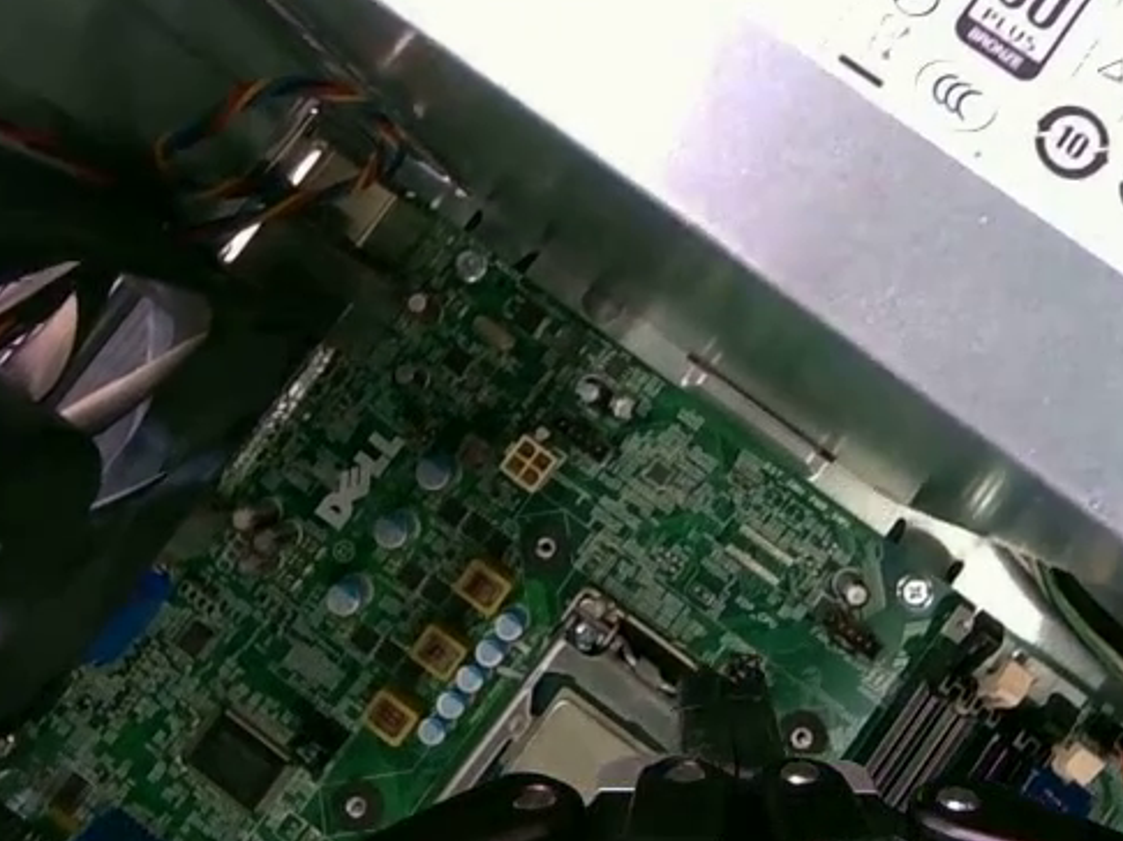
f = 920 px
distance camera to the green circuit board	224 mm.
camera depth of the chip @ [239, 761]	215 mm.
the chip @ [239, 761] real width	21 mm.
